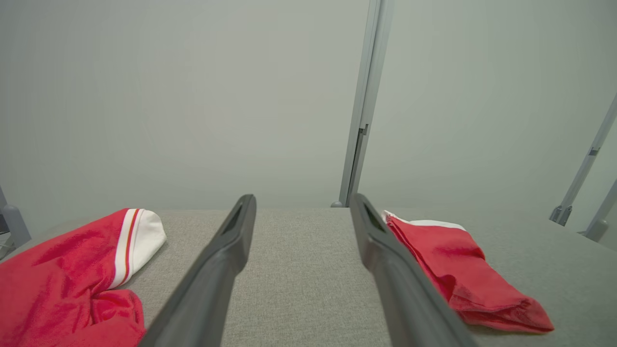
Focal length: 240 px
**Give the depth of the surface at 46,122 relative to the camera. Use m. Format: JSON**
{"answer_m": 0.548}

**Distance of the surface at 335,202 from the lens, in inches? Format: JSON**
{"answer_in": 31.3}

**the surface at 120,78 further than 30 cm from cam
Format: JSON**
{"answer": true}

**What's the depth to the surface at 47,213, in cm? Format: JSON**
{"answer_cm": 62.8}

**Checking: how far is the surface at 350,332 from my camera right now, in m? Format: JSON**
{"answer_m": 0.225}

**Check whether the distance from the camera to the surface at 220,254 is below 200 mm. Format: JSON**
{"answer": true}

